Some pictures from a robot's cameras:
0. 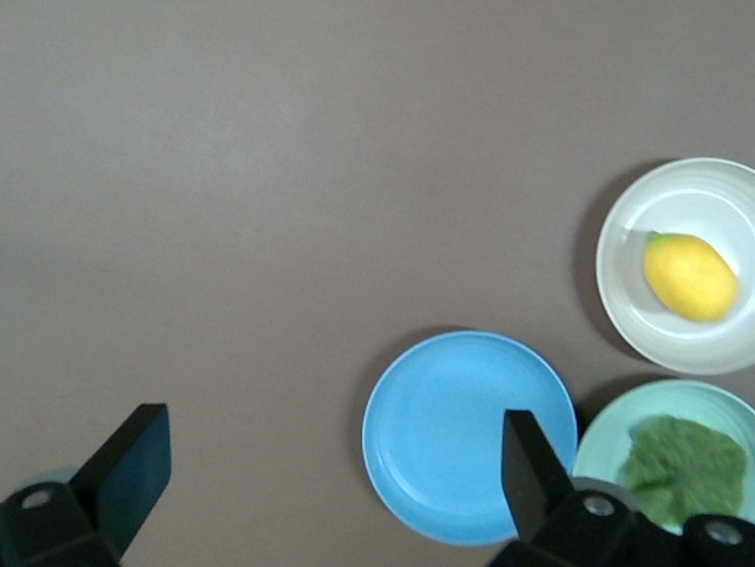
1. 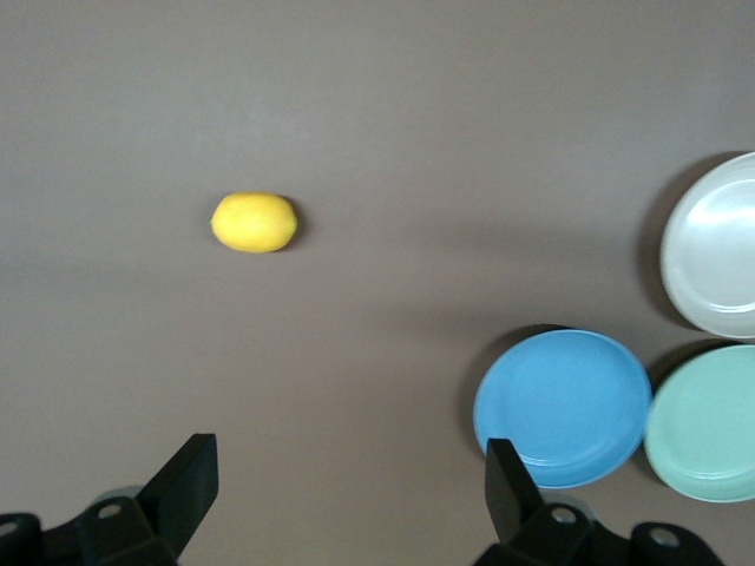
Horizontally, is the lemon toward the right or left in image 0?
right
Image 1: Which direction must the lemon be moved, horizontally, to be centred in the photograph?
right
